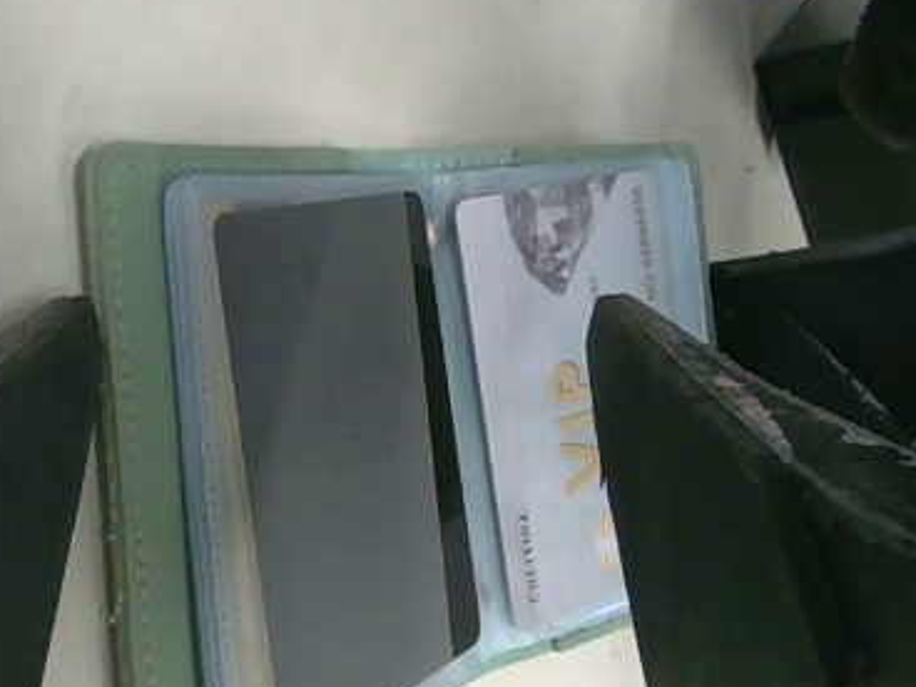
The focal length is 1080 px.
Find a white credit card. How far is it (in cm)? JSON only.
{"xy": [556, 245], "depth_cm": 22.2}
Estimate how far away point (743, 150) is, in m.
0.336
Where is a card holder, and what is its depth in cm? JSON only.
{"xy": [197, 643], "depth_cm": 15.7}
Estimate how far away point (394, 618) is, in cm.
18.4
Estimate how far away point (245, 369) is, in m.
0.167
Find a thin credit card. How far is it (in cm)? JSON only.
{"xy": [322, 265], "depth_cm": 18.1}
